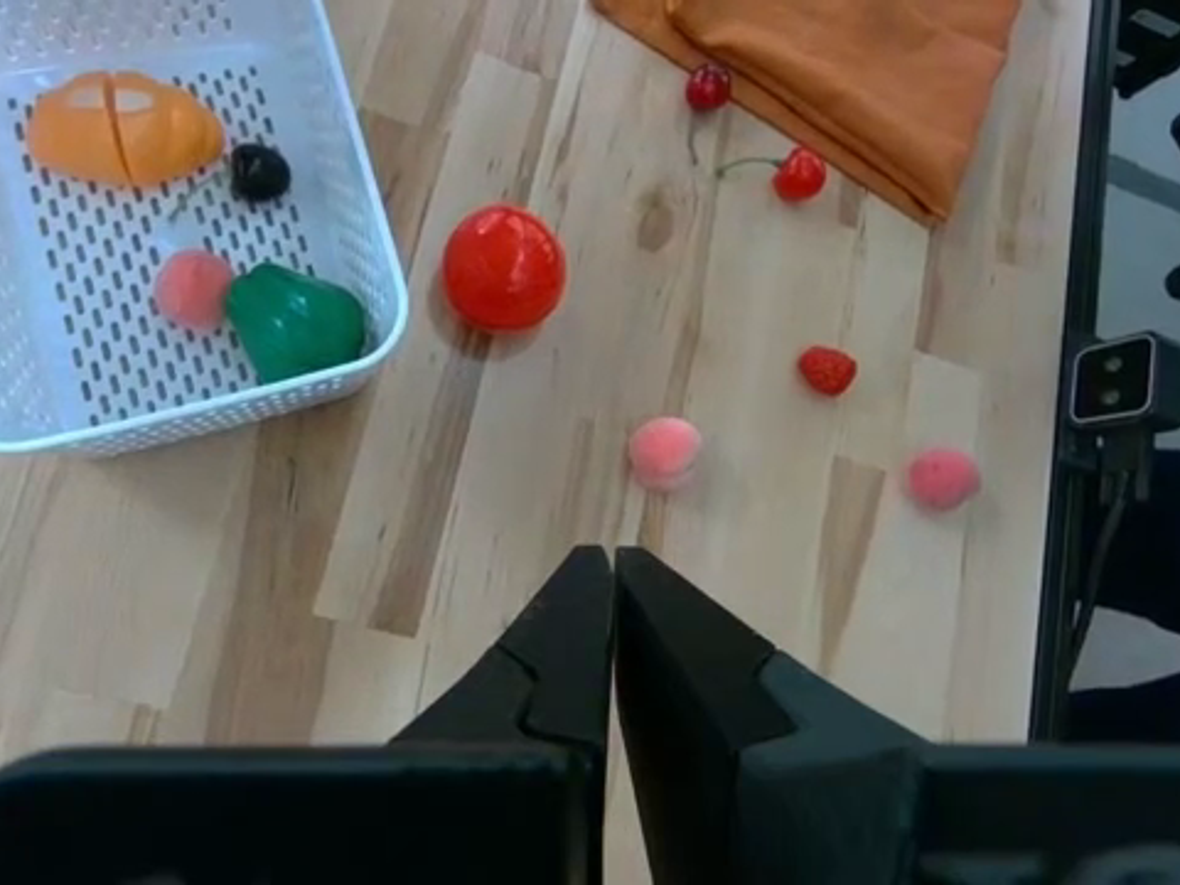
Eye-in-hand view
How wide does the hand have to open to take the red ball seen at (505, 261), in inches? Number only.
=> 2.1
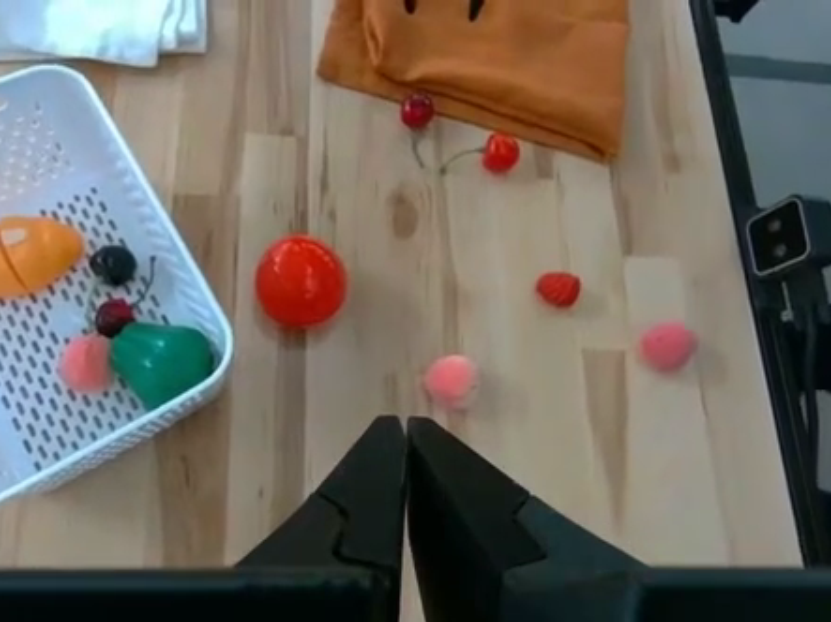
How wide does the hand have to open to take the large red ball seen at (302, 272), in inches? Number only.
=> 2.0
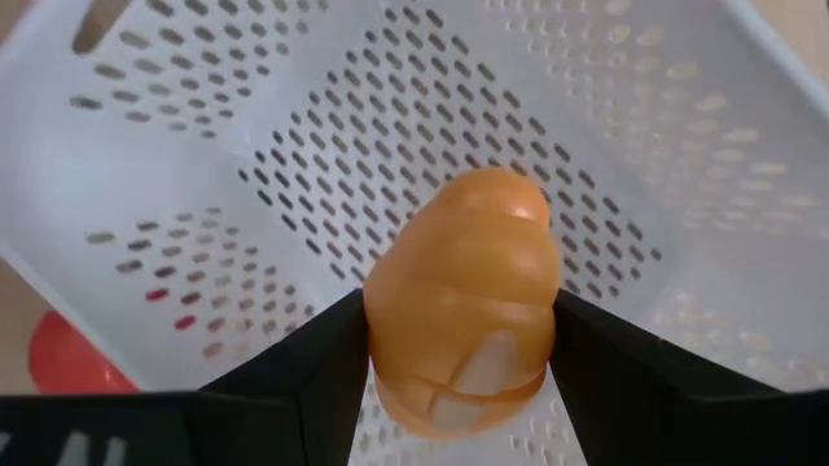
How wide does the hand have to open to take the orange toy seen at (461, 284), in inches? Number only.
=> 1.6
